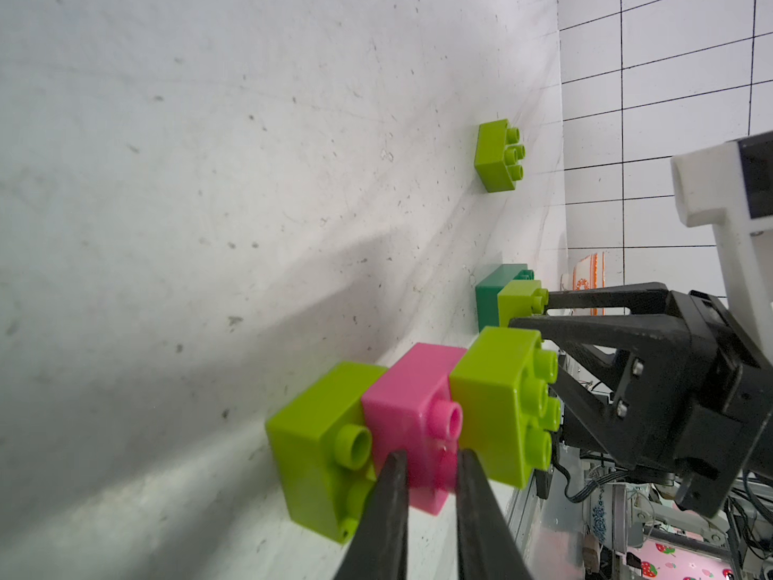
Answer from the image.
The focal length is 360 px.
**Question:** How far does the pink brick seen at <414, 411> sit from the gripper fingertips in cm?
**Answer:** 1.8 cm.

